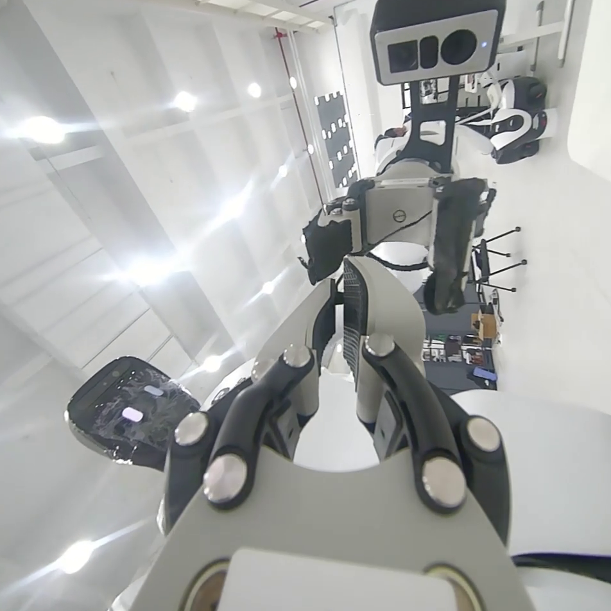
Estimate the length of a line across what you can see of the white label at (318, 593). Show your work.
Real size ≈ 3.6 cm
Edges: (223, 593), (453, 593)
Size in the image = 453 - 223 = 230 px
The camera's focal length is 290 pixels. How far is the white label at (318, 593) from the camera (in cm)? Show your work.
Distance = focal length * real size / size in the image = 290 * 3.6 / 230 = 4.5 cm
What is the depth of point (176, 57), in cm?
398.6
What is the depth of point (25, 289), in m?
2.862
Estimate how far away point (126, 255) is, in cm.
361.6
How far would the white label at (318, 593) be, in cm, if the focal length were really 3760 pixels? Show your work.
Distance = focal length * real size / size in the image = 3760 * 3.6 / 230 = 58.9 cm
